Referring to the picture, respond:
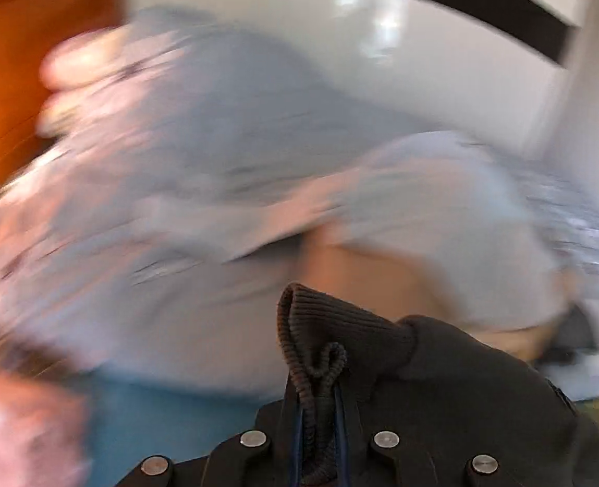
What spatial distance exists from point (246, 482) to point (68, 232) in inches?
17.74

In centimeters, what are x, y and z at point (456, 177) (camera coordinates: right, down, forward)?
(20.5, -9.3, 37.9)

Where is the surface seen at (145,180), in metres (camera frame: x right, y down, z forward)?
(-0.249, -0.108, 0.468)

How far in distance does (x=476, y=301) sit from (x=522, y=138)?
1527 millimetres

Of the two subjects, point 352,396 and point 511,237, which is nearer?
point 352,396

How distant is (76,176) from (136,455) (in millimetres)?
448

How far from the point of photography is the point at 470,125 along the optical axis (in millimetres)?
1296

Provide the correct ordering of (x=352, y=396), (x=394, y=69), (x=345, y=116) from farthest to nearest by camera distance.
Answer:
(x=394, y=69)
(x=345, y=116)
(x=352, y=396)

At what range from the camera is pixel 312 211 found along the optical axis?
16.74 inches

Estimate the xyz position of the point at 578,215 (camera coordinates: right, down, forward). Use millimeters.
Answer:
(953, -138, 780)

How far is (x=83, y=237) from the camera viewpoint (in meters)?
0.366

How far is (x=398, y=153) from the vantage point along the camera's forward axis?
440 mm

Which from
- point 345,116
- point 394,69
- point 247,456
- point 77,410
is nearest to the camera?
point 247,456

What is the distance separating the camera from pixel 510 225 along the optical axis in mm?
328

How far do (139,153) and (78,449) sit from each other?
460 mm

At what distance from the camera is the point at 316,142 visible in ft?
2.407

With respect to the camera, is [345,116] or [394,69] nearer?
[345,116]

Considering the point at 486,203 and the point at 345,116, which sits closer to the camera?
the point at 486,203

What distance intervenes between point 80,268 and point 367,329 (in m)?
0.372

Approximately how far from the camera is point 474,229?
1.066 feet

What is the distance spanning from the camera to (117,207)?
418mm

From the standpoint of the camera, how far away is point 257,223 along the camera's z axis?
1.481 ft

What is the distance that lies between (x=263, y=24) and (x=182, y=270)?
1182mm
